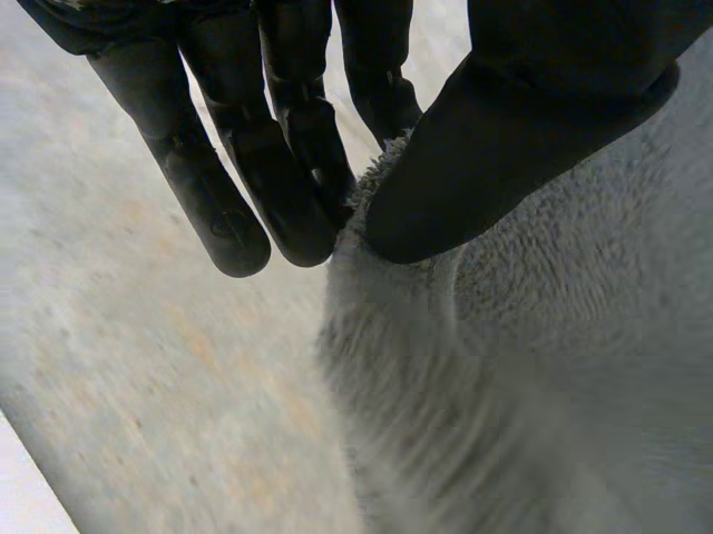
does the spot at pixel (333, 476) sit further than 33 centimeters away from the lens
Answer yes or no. Yes.
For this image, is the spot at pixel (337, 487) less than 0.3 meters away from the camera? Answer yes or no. No.
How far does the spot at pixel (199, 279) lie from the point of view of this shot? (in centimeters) Close to 53.1 centimeters.
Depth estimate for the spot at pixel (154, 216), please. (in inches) Roughly 21.4 inches from the viewpoint.
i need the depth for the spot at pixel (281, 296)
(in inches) It's roughly 21.1 inches from the lens.
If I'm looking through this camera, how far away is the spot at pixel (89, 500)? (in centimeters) Roughly 46.3 centimeters from the viewpoint.
